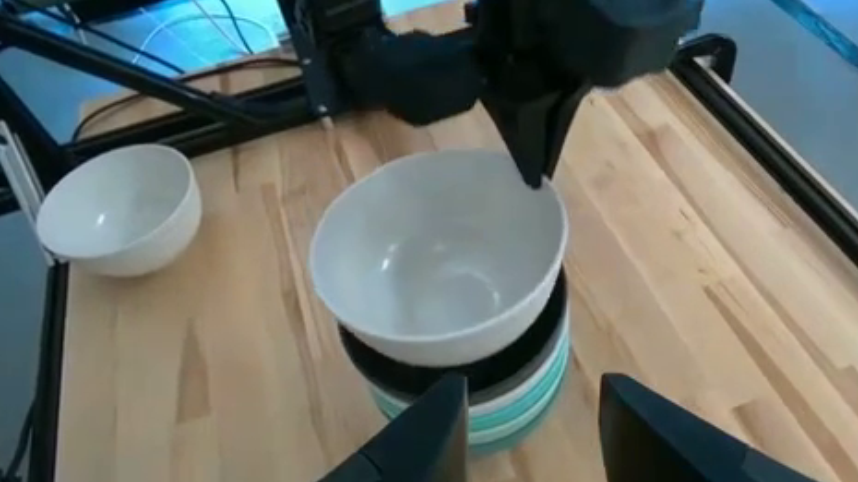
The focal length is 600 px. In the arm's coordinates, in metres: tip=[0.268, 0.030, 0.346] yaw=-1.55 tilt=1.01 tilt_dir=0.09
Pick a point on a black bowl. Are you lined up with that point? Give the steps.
Black bowl: pixel (405, 379)
Where the gripper would land if it went straight down: below the image
Gap right in the image: about -0.079 m
Gap up in the image: about 0.119 m
Image right, in the arm's axes = (cos(yaw), sin(yaw)) = (cos(-1.55), sin(-1.55)) = (0.021, -1.000)
Image up, in the arm's axes = (-sin(yaw), cos(yaw)) = (1.000, 0.021)
Move = gap right * image right + gap up * image up = -0.079 * (0.021, -1.000) + 0.119 * (1.000, 0.021) = (0.117, 0.081) m
New position = tip + move = (0.268, 0.030) + (0.117, 0.081) = (0.385, 0.111) m
Length of the move = sqrt(0.117^2 + 0.081^2) = 0.142 m
Lined up (within 0.02 m)? 0.142 >= 0.02, so no
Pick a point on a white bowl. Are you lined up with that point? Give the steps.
White bowl: pixel (441, 237)
Where the gripper would land if it went straight down: below the image
Gap right in the image: about -0.060 m
Gap up in the image: about 0.217 m
Image right, in the arm's axes = (cos(yaw), sin(yaw)) = (cos(-1.55), sin(-1.55)) = (0.021, -1.000)
Image up, in the arm's axes = (-sin(yaw), cos(yaw)) = (1.000, 0.021)
Move = gap right * image right + gap up * image up = -0.060 * (0.021, -1.000) + 0.217 * (1.000, 0.021) = (0.216, 0.065) m
New position = tip + move = (0.268, 0.030) + (0.216, 0.065) = (0.484, 0.095) m
Length of the move = sqrt(0.216^2 + 0.065^2) = 0.226 m
Lined up (within 0.02 m)? 0.226 >= 0.02, so no
